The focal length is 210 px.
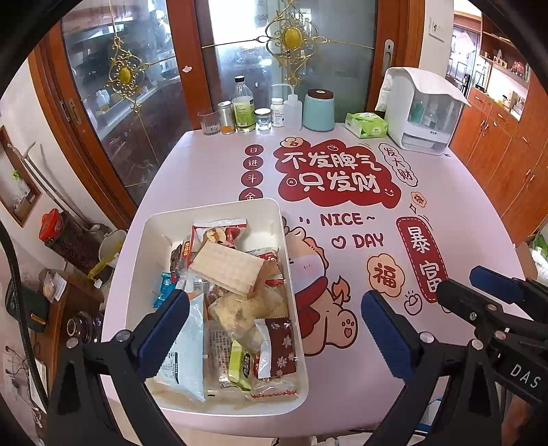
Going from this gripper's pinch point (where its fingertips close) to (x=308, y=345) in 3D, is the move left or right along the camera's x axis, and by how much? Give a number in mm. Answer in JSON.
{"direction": "right", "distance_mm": 56}

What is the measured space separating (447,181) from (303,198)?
522 millimetres

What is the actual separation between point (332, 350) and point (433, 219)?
15.97 inches

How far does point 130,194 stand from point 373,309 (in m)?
1.34

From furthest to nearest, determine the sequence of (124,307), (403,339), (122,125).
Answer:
(122,125) → (124,307) → (403,339)

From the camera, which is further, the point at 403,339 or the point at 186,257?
the point at 186,257

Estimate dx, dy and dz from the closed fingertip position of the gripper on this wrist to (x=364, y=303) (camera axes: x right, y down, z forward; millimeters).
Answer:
(52, 5, -24)

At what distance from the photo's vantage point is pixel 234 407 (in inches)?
7.76

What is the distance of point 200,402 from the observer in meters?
0.21

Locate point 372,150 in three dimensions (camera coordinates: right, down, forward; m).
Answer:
(0.323, -0.268, 0.593)

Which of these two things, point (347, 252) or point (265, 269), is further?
point (347, 252)

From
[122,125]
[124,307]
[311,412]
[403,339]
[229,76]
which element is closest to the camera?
[403,339]

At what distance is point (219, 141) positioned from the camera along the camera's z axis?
643 mm

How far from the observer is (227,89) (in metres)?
0.62

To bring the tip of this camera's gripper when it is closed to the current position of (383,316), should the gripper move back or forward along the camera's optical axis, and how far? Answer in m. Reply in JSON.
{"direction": "back", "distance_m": 0.047}

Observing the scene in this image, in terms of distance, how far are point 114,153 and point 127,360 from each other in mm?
1161

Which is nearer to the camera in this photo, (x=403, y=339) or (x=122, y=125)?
(x=403, y=339)

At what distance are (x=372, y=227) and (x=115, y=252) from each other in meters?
1.43

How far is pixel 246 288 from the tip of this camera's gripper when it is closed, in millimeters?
149

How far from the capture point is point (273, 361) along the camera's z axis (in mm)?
237

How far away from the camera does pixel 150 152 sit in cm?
83.7

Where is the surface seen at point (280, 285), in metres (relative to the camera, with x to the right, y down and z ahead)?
(0.012, 0.082, 0.320)

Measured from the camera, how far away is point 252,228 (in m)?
0.40

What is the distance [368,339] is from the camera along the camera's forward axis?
287 mm

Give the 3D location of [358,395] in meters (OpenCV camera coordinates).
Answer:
(0.132, 0.250, 0.233)

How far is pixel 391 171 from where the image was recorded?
0.53 m

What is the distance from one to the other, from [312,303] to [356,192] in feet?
0.96
